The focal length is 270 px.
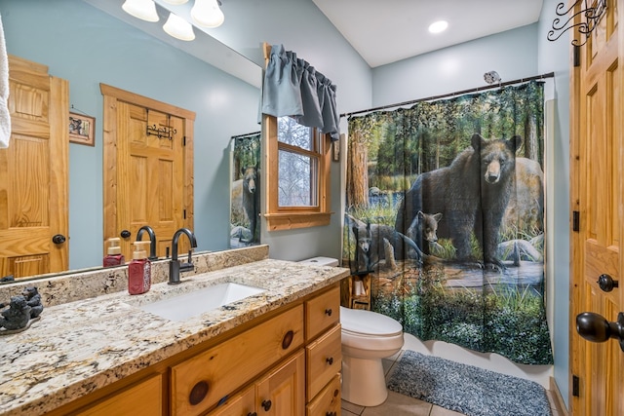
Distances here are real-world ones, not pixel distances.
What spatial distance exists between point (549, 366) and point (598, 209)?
4.61ft

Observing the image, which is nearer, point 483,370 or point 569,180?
point 569,180

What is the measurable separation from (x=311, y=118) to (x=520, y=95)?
53.2 inches

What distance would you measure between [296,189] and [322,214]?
336mm

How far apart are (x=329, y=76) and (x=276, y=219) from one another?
133 centimetres

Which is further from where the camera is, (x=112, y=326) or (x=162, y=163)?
(x=162, y=163)

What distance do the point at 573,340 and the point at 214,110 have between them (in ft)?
6.37

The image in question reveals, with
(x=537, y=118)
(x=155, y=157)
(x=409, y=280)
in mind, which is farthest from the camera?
(x=409, y=280)

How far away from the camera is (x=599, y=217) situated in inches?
35.8

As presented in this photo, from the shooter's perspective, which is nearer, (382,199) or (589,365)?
(589,365)

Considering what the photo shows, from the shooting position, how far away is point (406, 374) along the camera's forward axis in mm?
1903

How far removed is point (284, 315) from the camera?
0.92 metres

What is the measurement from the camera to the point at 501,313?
1796mm

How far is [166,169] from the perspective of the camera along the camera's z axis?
1.14 m

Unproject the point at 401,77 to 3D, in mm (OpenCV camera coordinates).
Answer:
(945, -1384, 2863)

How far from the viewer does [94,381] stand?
1.51ft

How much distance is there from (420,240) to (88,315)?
1966 millimetres

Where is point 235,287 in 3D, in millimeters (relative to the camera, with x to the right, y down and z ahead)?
(-327, 342, 1155)

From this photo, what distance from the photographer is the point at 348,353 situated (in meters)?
1.58

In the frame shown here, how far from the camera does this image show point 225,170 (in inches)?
54.9

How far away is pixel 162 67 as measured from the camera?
1.12m

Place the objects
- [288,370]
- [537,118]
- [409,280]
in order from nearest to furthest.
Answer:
[288,370]
[537,118]
[409,280]

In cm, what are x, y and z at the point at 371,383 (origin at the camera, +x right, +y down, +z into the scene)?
(36, 106, 163)
